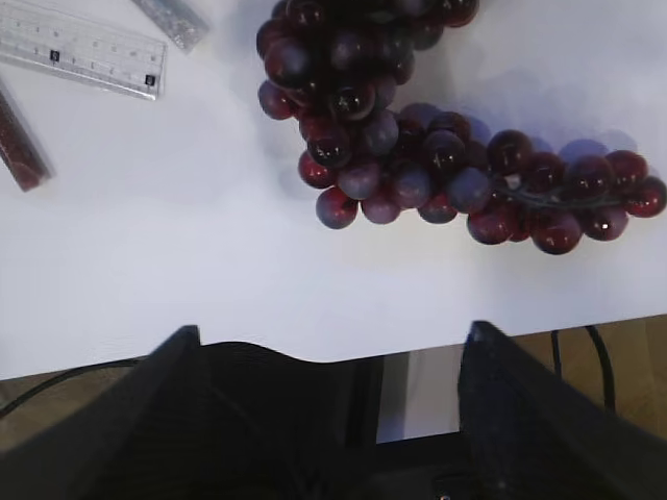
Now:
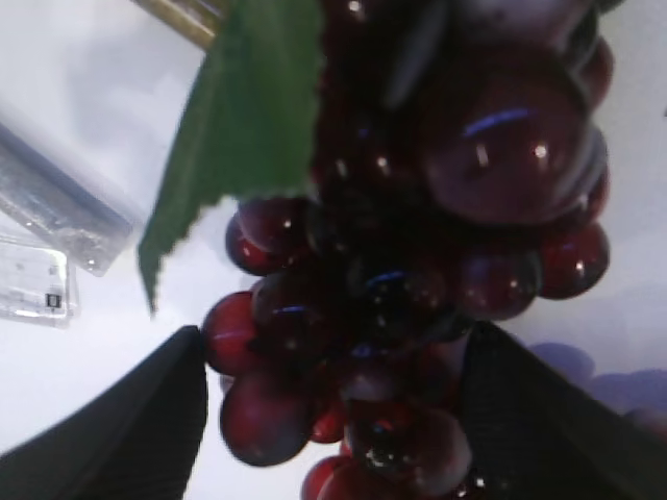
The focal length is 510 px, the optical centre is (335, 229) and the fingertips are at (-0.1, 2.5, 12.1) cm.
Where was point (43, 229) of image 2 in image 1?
[160, 18]
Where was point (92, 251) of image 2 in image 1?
[184, 35]
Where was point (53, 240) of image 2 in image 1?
[164, 26]
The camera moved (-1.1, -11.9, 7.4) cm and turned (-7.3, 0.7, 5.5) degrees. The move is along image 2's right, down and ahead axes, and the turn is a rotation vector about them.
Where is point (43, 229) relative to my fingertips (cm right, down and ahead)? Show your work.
Same point in image 1: (160, 18)
Lens distortion: small
Corrected for the turn = (160, 18) rotated by (7.3, -0.7, -5.5) degrees = (118, -44)
Shift in y = -44 − 229 = -273 px
Pixels from centre = -44 − 229 = -273 px
Depth = (focal length × move down − pixels from centre × move ahead) / shift = (510 × (-11.9) − (-273) × 7.4) / (-273) = (-6069 − (-2020.2)) / (-273) = -4048.8 / (-273) = 14.8 cm
Right of the camera = (x − centre x) × depth / focal length = (43 − 335) × 14.8 / 510 = -8.5 cm
Down from the camera = (y − centre y) × depth / focal length = (229 − 229) × 14.8 / 510 = 0.0 cm
From the fingertips = (right, down, depth) − fingertips = (-8.5, 0.0, 14.8) − (-0.1, 2.5, 12.1) = (-8.4, -2.5, 2.7) cm
Between the fingers? no
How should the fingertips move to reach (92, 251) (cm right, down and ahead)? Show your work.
Same point in image 1: (184, 35)
Lens distortion: small
Corrected for the turn = (184, 35) rotated by (7.3, -0.7, -5.5) degrees = (146, -27)
Shift in y = -27 − 251 = -278 px
Pixels from centre = -27 − 229 = -256 px
Depth = (focal length × move down − pixels from centre × move ahead) / shift = (510 × (-11.9) − (-256) × 7.4) / (-278) = (-6069 − (-1894.4)) / (-278) = -4174.6 / (-278) = 15.0 cm
Right of the camera = (x − centre x) × depth / focal length = (92 − 335) × 15.0 / 510 = -7.1 cm
Down from the camera = (y − centre y) × depth / focal length = (251 − 229) × 15.0 / 510 = 0.6 cm
From the fingertips = (right, down, depth) − fingertips = (-7.1, 0.6, 15.0) − (-0.1, 2.5, 12.1) = (-7.0, -1.9, 2.9) cm
Between the fingers? no
